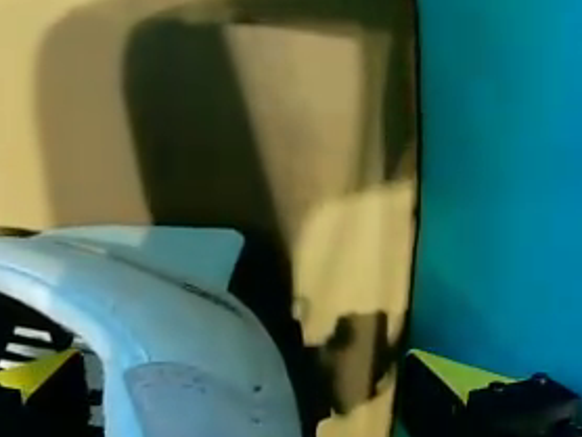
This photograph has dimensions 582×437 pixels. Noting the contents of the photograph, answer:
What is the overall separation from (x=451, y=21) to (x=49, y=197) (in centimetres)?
16.4

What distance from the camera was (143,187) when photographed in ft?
0.512

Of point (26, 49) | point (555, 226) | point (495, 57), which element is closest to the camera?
point (555, 226)

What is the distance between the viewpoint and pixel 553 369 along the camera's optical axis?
0.285ft

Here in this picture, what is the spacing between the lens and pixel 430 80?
6.38 inches

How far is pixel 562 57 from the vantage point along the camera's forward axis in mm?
88

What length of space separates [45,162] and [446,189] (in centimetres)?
15.0

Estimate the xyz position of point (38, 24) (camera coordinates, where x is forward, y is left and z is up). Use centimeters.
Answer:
(14.9, 10.4, 8.0)

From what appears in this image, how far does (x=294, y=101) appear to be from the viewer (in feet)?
0.540

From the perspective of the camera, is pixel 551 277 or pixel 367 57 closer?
pixel 551 277

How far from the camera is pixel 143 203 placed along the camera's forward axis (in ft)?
0.512

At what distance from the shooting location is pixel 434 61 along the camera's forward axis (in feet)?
0.522

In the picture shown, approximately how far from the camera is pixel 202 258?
13.4 cm

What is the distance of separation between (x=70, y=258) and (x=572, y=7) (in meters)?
0.126

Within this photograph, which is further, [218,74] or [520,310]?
[218,74]

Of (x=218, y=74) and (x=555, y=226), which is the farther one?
(x=218, y=74)

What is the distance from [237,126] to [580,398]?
0.460ft

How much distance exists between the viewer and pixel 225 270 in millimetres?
131

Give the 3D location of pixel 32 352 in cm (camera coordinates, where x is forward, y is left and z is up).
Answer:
(11.3, 7.7, -4.2)

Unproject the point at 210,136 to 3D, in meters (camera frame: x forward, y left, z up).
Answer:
(0.160, 0.030, 0.030)

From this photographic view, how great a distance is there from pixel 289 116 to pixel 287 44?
29 millimetres

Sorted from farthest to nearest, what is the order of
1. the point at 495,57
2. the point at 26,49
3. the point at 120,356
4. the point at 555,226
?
1. the point at 26,49
2. the point at 495,57
3. the point at 555,226
4. the point at 120,356

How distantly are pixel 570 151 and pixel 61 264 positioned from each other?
0.366 feet
